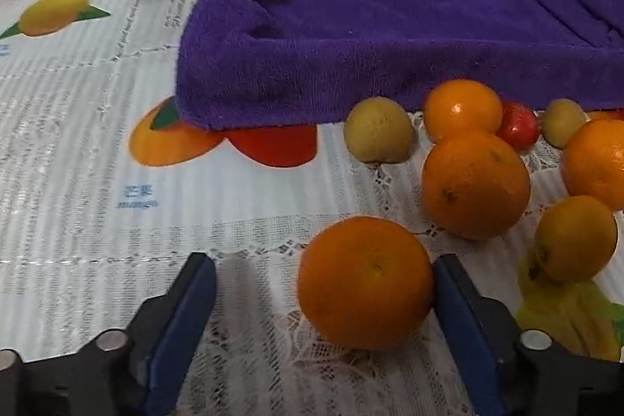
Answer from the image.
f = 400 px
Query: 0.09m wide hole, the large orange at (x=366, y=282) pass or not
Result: yes
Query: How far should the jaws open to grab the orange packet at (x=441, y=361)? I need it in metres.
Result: no orange packet in this image
